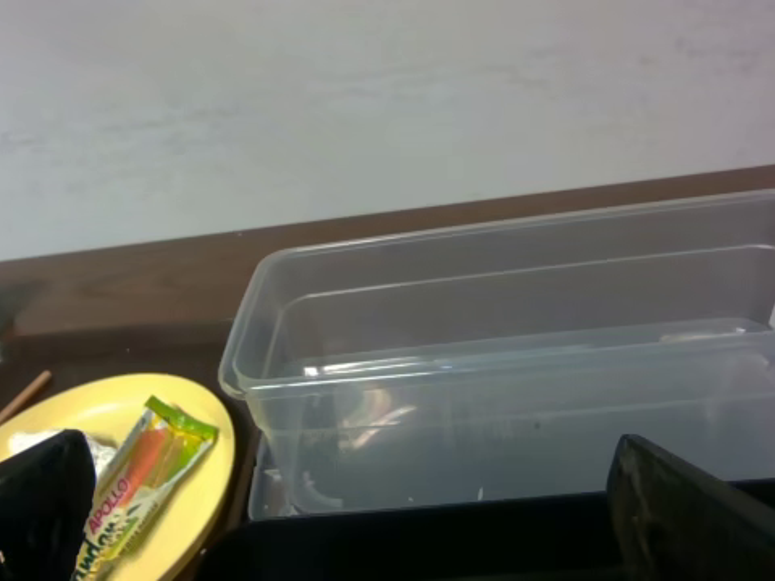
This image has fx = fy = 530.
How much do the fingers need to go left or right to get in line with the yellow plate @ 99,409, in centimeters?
left: 17.3 cm
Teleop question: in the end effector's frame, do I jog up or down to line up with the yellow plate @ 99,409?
down
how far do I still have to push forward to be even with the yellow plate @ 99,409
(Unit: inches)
8.8 in
